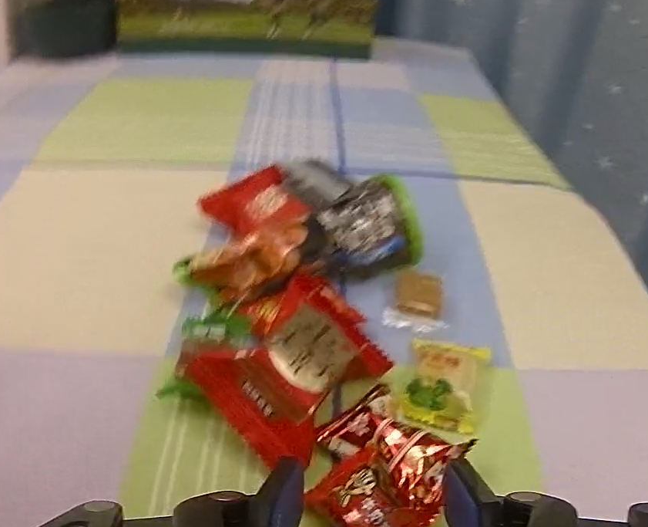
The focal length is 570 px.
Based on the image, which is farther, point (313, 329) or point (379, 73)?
point (379, 73)

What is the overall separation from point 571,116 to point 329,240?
2.099ft

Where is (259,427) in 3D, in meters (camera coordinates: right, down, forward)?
(-0.022, 0.054, 0.185)

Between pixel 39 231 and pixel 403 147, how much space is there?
0.254 meters

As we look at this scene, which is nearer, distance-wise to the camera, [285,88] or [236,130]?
[236,130]

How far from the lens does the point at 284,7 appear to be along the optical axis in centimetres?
56.3

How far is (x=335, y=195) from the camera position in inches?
12.24

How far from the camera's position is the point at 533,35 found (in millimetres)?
701

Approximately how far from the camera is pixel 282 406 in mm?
187

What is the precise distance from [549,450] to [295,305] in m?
0.114

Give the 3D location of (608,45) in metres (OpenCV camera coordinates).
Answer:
(0.375, -0.307, 0.677)

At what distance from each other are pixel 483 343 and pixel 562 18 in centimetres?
60.8

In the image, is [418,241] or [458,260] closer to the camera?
[418,241]

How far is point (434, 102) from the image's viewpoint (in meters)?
0.504

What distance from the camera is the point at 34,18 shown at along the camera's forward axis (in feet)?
1.789

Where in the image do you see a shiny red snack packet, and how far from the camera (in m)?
[382, 491], 0.170 m

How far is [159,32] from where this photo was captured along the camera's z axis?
1.874 feet

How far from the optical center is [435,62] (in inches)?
24.60
